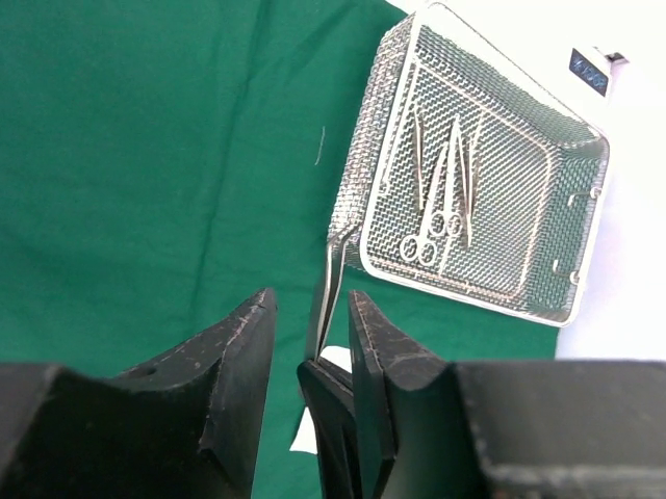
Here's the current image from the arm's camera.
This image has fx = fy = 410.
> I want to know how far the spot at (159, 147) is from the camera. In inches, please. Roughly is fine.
12 in
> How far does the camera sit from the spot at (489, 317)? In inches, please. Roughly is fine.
21 in
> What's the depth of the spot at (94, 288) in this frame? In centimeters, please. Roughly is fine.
30 cm
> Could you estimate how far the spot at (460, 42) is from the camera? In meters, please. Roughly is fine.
0.40 m
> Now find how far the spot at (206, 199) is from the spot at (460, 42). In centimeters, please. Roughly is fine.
29 cm
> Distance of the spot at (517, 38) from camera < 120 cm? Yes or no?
yes
